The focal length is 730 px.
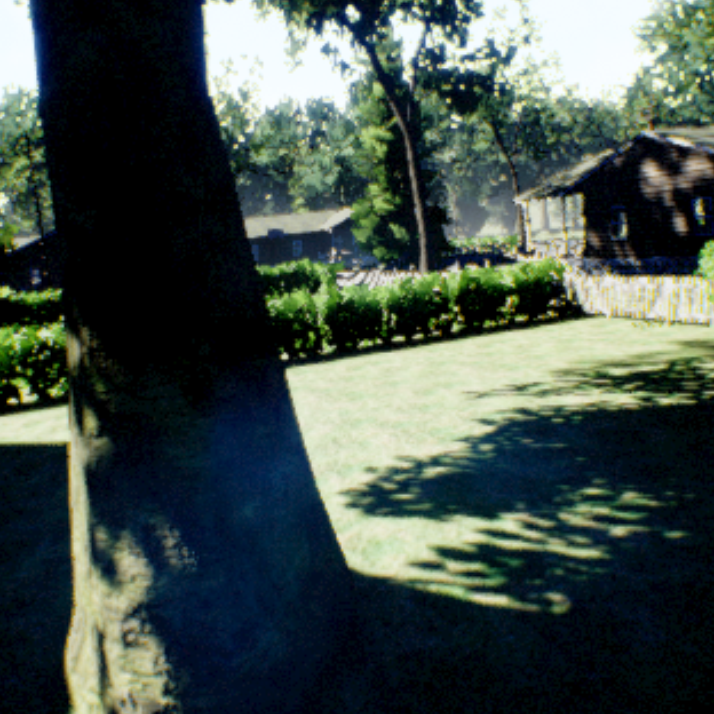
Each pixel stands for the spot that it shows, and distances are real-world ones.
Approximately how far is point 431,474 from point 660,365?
26.5 feet

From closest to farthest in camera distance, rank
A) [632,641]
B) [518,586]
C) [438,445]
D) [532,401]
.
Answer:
[632,641], [518,586], [438,445], [532,401]

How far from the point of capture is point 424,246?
37.4 meters

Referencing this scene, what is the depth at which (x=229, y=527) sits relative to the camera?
5355 mm

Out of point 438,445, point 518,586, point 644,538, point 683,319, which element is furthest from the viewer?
point 683,319

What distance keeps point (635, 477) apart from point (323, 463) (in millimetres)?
4571

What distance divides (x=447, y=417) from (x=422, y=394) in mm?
2106

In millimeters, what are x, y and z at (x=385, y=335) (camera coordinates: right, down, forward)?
(918, -712, 23546)

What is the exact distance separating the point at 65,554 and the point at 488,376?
10.4m

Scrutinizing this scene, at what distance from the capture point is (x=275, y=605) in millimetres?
5436

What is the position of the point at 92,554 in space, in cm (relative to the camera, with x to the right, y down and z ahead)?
(-205, 153, 568)

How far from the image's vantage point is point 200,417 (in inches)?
208

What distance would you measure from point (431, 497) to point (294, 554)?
423 centimetres

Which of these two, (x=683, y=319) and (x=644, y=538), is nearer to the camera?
(x=644, y=538)

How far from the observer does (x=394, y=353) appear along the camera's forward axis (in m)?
21.3

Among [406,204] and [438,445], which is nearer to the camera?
[438,445]

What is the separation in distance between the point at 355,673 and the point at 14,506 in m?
7.17

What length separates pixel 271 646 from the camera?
5.21m

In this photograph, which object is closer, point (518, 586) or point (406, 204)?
point (518, 586)

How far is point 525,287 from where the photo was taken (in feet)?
79.9

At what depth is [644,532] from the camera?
8.07 m

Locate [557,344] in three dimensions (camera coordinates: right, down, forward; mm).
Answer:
(5445, -356, 20045)

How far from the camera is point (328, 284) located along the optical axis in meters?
46.0
